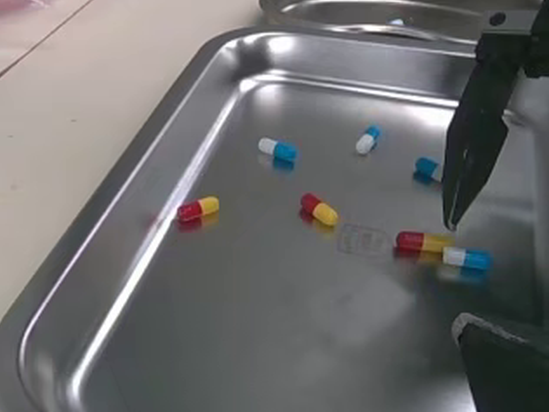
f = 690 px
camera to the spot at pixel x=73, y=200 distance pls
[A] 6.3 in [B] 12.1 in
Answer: [B] 12.1 in
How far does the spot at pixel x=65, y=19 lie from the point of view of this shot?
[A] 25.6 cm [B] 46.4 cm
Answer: [B] 46.4 cm
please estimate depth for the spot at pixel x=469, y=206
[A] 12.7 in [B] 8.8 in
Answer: [A] 12.7 in
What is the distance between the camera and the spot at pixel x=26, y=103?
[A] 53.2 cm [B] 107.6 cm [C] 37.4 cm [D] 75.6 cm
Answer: [C] 37.4 cm
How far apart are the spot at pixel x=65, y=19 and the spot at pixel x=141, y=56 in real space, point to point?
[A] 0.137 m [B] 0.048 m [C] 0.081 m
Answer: [C] 0.081 m
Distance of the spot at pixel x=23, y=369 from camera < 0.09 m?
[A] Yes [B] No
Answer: [B] No
